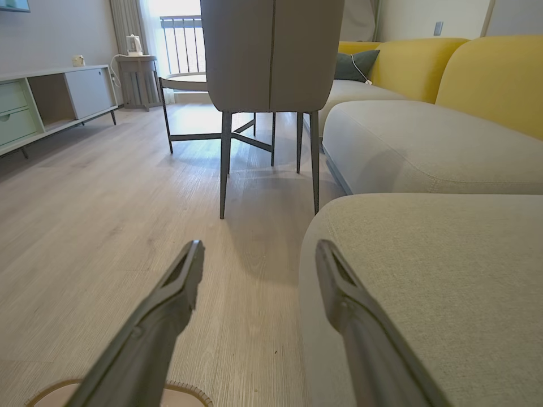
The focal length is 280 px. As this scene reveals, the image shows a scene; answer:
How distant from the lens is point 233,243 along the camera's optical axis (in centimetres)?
95.7

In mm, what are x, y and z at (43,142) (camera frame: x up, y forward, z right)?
(476, 2036, -1763)

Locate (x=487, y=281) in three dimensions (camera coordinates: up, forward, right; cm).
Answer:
(-8.2, 30.0, 22.7)

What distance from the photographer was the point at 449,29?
1990 mm

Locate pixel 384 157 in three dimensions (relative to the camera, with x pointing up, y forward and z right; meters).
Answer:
(0.137, 0.844, 0.336)

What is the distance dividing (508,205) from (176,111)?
311.1cm

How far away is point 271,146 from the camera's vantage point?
1593 millimetres

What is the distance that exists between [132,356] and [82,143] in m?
2.41

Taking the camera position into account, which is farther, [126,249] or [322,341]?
[126,249]

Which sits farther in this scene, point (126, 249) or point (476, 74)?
point (476, 74)

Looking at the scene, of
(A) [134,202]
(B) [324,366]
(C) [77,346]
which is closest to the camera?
(B) [324,366]

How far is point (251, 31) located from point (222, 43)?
93 millimetres

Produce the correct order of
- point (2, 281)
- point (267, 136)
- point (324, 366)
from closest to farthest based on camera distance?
point (324, 366)
point (2, 281)
point (267, 136)

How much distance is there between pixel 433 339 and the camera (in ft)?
0.84

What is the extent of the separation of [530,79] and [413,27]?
1.80 meters

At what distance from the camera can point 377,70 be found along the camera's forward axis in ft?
7.45

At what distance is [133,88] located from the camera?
3090 mm

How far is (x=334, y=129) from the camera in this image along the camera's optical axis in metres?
1.42

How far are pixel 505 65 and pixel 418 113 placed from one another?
460 mm

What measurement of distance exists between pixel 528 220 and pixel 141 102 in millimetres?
3557

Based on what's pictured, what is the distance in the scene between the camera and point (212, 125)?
8.108 feet

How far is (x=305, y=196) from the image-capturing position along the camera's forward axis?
1.26 meters
